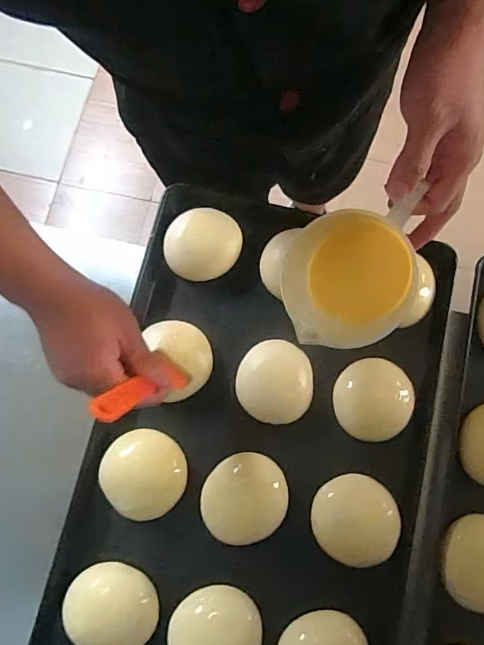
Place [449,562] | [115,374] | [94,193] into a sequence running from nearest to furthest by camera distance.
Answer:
[115,374], [449,562], [94,193]

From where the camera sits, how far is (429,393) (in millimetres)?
549

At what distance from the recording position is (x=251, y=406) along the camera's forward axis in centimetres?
57.0

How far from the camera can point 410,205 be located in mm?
355

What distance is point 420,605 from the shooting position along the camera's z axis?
1.653 feet

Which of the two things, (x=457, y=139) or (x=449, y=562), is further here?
(x=449, y=562)

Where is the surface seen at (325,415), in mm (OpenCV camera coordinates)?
(106, 118, 567)

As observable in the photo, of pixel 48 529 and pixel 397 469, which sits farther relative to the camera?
pixel 48 529

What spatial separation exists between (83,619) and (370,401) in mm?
410

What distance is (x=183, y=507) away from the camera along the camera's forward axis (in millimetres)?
557

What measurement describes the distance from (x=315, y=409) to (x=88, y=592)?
1.089 feet

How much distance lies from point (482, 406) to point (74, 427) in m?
0.534

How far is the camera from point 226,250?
0.605 m

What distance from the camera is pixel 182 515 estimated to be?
55.4 centimetres

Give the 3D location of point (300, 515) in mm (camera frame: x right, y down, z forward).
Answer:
(72, 232, 542)

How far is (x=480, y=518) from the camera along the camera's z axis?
1.709 feet

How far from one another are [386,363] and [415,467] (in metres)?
0.129

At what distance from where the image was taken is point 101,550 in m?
0.543

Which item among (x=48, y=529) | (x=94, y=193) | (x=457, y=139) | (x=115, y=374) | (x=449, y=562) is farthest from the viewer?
(x=94, y=193)

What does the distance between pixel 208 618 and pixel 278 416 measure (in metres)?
0.242

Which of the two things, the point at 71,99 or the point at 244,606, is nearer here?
the point at 244,606

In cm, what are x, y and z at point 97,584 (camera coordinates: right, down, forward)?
(-16.2, 29.8, 53.3)

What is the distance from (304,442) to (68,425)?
31.6 cm
